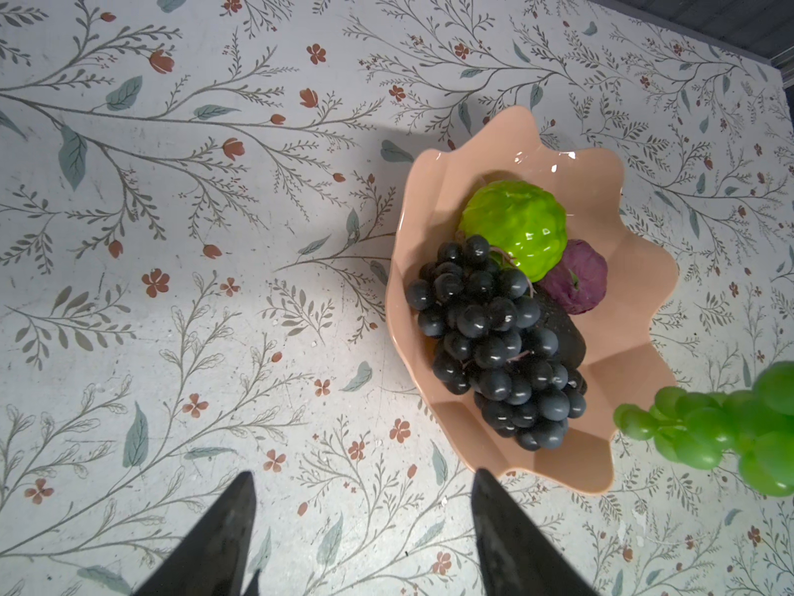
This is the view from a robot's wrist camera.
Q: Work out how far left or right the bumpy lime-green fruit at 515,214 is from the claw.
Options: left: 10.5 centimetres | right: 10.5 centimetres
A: right: 10.5 centimetres
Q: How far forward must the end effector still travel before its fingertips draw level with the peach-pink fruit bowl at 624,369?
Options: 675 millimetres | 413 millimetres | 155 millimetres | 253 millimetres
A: 155 millimetres
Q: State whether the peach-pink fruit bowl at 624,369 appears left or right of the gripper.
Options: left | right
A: right
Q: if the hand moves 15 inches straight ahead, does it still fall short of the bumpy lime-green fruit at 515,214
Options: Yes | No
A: No
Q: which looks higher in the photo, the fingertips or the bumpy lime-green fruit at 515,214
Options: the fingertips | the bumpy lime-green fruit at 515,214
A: the bumpy lime-green fruit at 515,214
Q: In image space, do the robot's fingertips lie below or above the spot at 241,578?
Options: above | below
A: above
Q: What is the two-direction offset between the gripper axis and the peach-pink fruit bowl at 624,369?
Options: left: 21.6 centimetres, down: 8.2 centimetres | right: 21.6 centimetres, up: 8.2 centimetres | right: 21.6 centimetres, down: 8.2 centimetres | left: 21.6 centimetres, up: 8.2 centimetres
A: right: 21.6 centimetres, down: 8.2 centimetres
